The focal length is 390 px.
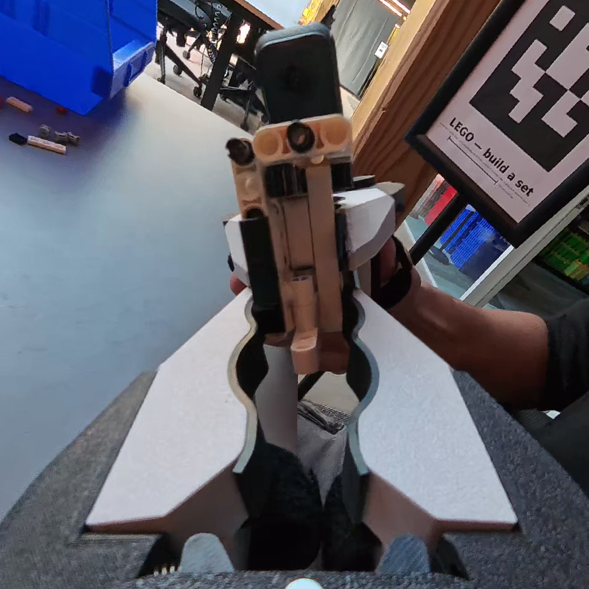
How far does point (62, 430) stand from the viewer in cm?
16.6

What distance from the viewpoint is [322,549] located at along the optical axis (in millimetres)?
165

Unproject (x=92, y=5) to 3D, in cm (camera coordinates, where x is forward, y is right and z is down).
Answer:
(33.8, -15.6, -22.0)

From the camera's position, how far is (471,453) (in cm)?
7.0

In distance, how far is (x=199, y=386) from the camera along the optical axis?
90mm

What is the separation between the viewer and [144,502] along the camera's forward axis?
0.063 m

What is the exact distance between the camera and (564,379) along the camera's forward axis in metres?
0.356

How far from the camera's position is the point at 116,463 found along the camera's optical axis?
0.071m

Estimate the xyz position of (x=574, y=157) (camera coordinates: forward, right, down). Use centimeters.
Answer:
(49.6, 35.1, -16.6)

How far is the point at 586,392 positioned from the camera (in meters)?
0.342

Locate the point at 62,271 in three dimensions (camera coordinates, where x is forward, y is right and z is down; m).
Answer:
(0.235, -0.134, -0.010)

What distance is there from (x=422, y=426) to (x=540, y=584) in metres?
0.031

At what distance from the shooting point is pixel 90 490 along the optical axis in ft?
0.216
